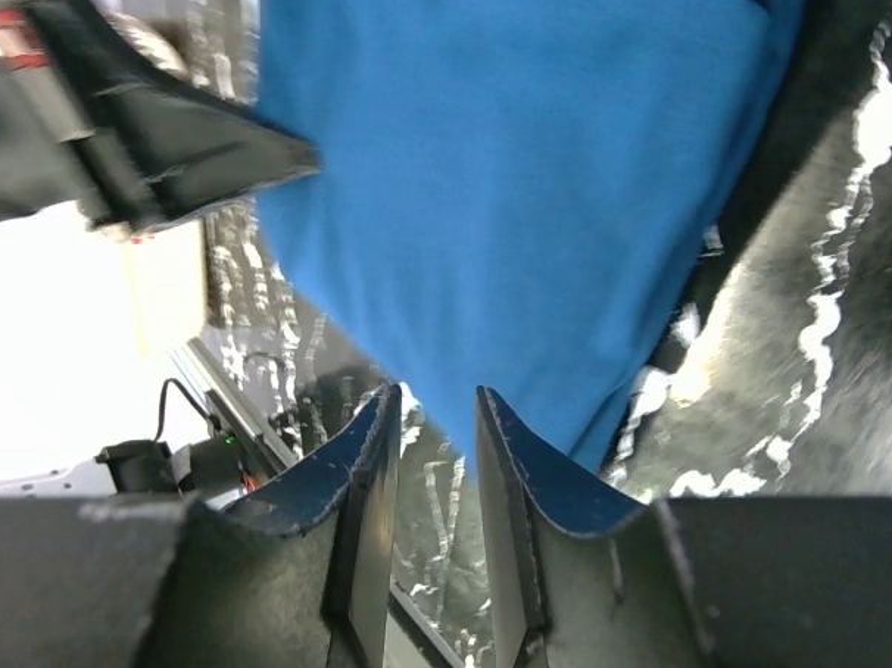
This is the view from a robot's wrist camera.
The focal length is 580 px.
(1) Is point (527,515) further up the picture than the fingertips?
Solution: No.
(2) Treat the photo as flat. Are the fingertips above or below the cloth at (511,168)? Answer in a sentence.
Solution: The fingertips appear below the cloth at (511,168) in the photo.
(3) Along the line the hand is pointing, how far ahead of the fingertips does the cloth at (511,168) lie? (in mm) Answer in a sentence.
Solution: Moving straight along its axis, the tool tip reaches the level of the cloth at (511,168) after 90 mm.
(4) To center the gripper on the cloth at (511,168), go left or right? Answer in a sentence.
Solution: For alignment with the cloth at (511,168), the direction of travel is right.
